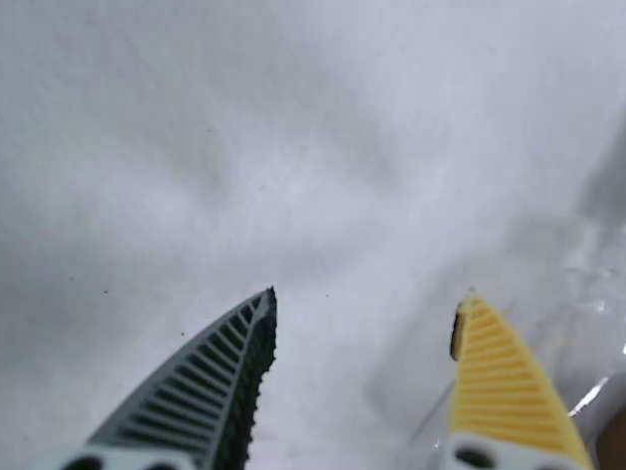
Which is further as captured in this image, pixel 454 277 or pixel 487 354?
pixel 454 277

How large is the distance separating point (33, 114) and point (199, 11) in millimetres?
56

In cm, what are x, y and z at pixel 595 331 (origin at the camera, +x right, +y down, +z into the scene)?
(10.2, 3.5, 16.4)

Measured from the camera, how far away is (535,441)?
2.99 inches

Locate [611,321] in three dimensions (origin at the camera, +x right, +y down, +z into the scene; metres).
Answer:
(0.110, 0.032, 0.168)

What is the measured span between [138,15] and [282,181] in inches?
2.30

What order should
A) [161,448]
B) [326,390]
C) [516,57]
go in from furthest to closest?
1. [326,390]
2. [516,57]
3. [161,448]

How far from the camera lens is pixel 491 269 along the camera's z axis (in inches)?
5.98

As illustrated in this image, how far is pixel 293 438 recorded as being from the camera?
0.18 metres

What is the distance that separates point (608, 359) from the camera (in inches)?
6.66

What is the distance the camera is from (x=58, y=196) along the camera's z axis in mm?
137

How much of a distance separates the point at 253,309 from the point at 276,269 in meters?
0.04

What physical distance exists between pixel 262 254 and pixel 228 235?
0.01m

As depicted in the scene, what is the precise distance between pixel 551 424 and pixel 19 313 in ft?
0.52

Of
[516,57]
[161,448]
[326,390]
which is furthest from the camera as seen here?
[326,390]

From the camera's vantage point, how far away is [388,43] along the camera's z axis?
12.5 centimetres

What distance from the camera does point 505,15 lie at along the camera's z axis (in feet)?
0.41

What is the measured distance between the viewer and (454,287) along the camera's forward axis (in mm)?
154

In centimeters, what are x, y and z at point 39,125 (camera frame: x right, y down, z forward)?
(-7.8, -3.1, 13.0)

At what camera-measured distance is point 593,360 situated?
0.554ft

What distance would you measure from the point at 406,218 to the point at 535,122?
0.05m

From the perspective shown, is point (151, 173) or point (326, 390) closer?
point (151, 173)

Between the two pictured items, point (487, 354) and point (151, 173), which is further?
point (151, 173)
